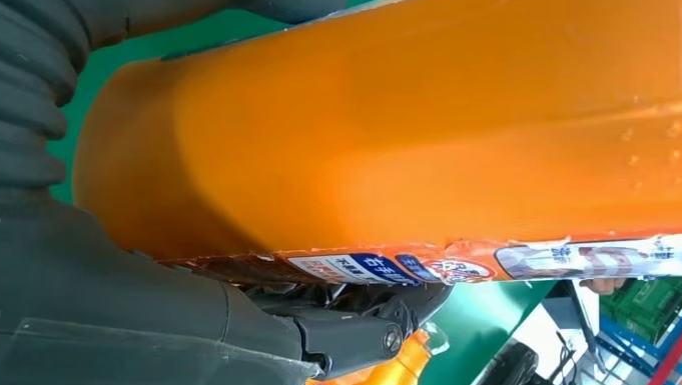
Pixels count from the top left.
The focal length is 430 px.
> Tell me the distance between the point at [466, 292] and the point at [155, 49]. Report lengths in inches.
19 in
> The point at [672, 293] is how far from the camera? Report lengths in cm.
231 cm
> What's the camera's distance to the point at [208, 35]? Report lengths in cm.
26 cm
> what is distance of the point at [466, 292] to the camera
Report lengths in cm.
59 cm
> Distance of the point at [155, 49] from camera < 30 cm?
yep
